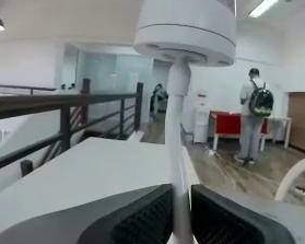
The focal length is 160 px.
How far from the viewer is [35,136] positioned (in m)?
2.46

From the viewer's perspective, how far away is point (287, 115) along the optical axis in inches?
139.86

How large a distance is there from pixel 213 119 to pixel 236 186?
2.05 metres

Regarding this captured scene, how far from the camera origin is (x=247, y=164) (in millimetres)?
2689

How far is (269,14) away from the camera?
9.908 feet

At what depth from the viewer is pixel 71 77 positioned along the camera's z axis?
18.347 ft

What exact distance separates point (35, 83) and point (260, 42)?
6.54 metres

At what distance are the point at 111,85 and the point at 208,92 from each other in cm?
357.6

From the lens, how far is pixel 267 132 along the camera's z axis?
3161 millimetres

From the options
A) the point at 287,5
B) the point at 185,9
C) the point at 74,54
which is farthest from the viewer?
the point at 74,54

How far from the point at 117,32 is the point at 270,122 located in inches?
184.23

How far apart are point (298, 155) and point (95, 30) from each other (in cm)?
592.4

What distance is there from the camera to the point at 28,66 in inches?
172.46

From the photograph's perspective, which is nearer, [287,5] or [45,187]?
[45,187]

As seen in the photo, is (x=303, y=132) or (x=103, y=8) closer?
(x=303, y=132)

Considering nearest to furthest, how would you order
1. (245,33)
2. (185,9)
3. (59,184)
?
1. (185,9)
2. (59,184)
3. (245,33)

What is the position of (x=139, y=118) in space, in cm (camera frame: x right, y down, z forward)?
(-33.9, -8.2, 429.1)

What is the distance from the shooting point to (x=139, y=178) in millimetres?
681

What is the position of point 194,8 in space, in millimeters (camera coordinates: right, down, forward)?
(25, -74, 90)

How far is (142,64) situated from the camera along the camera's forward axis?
5731 millimetres

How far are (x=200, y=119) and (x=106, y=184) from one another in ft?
11.25

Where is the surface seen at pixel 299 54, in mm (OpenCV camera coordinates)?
(3532, -1590, 2830)

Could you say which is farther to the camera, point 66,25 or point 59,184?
point 66,25
